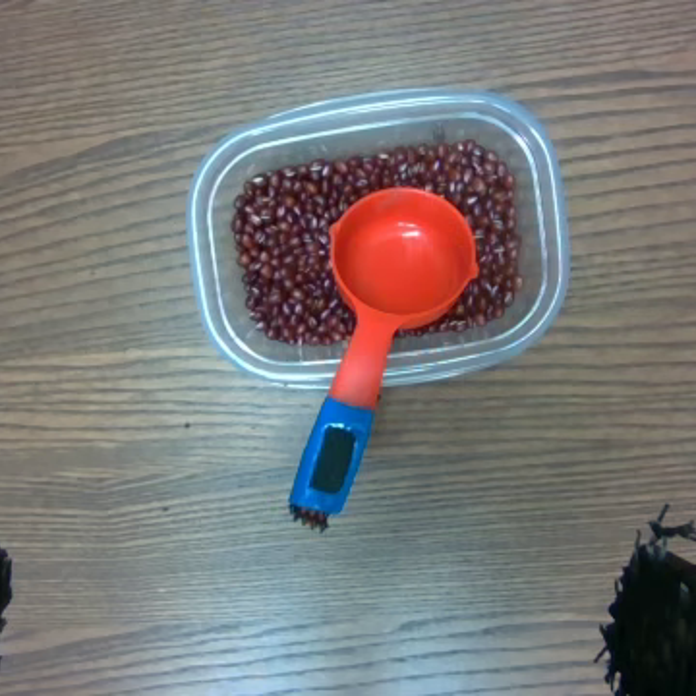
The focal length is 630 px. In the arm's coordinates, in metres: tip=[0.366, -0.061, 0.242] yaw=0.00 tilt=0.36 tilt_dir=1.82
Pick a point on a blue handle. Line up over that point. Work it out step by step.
Blue handle: at (339, 455)
Spot straight below the gripper: (358, 397)
Offset right in the picture ≈ -0.007 m
Offset up in the picture ≈ -0.023 m
Picture right, in the arm's axes = (cos(yaw), sin(yaw)) = (cos(0.00), sin(0.00)) = (1.000, 0.000)
Picture up, in the arm's axes = (-sin(yaw), cos(yaw)) = (0.000, 1.000)
Move = offset right * picture right + offset up * picture up = -0.007 * (1.000, 0.000) + (-0.023) * (0.000, 1.000) = (-0.007, -0.023) m
Target = tip + move = (0.366, -0.061) + (-0.007, -0.023) = (0.359, -0.084) m
Distance to move = sqrt((-0.007)^2 + (-0.023)^2) = 0.024 m
Lined up already (within 0.02 m)? 0.024 >= 0.02, so no
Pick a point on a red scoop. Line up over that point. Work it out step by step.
Red scoop: at (397, 261)
Spot straight below the gripper: (358, 397)
Offset right in the picture ≈ 0.016 m
Offset up in the picture ≈ 0.058 m
Picture right, in the arm's axes = (cos(yaw), sin(yaw)) = (cos(0.00), sin(0.00)) = (1.000, 0.000)
Picture up, in the arm's axes = (-sin(yaw), cos(yaw)) = (0.000, 1.000)
Move = offset right * picture right + offset up * picture up = 0.016 * (1.000, 0.000) + 0.058 * (0.000, 1.000) = (0.016, 0.058) m
Target = tip + move = (0.366, -0.061) + (0.016, 0.058) = (0.382, -0.003) m
Distance to move = sqrt(0.016^2 + 0.058^2) = 0.060 m
Lined up already (within 0.02 m)? 0.060 >= 0.02, so no
